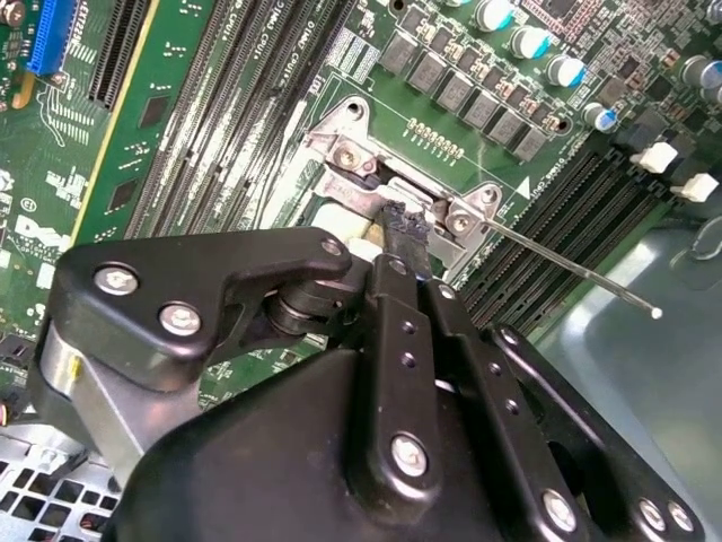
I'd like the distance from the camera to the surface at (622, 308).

17 cm

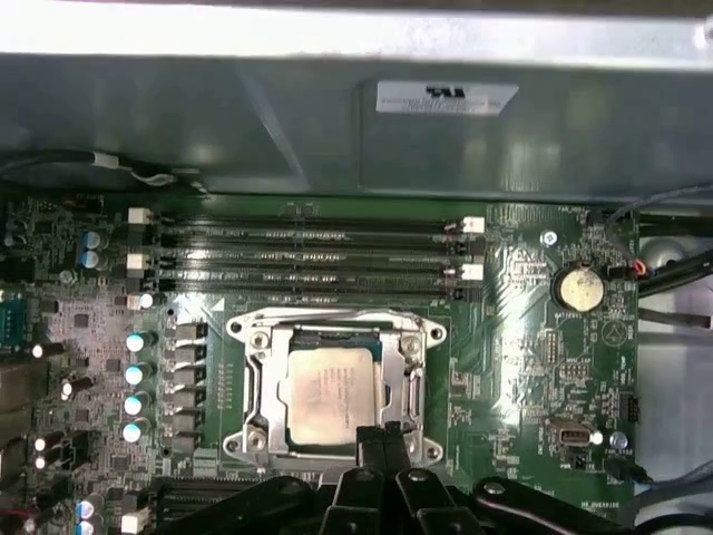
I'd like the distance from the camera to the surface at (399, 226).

21 cm

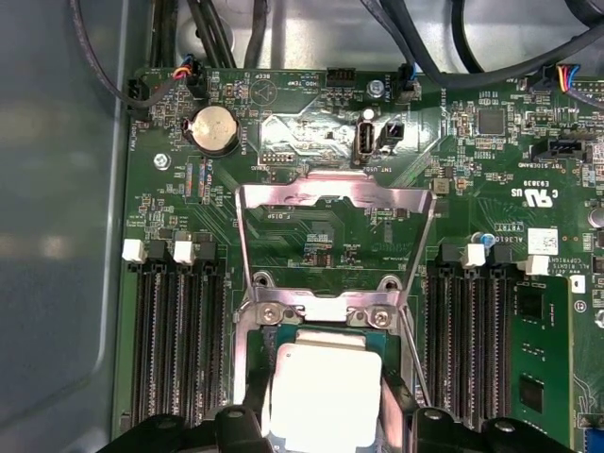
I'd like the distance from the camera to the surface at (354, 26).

18 cm

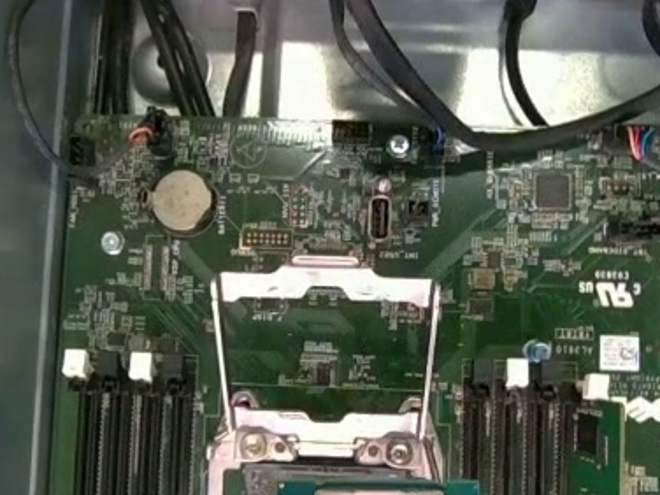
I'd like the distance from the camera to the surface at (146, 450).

22 cm

